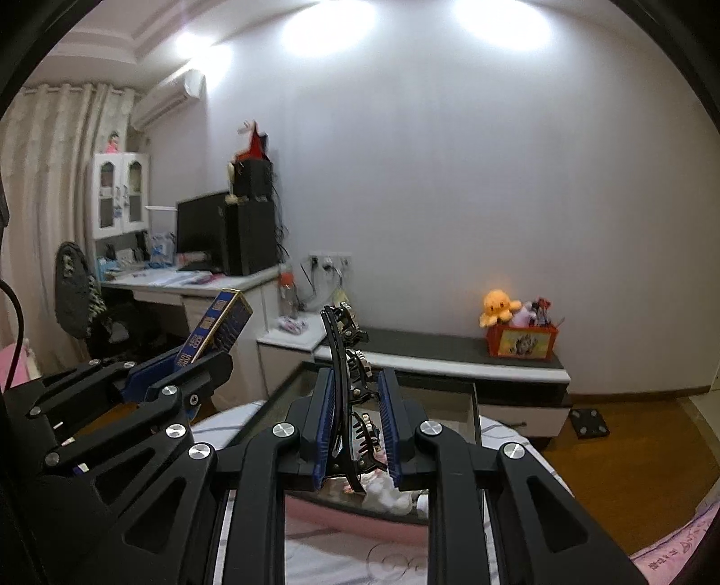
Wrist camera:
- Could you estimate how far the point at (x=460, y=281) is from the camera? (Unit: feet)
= 4.2
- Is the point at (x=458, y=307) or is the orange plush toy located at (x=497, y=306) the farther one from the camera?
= point at (x=458, y=307)
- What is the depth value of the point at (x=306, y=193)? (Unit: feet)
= 4.5
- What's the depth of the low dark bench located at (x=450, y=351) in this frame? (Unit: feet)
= 4.0
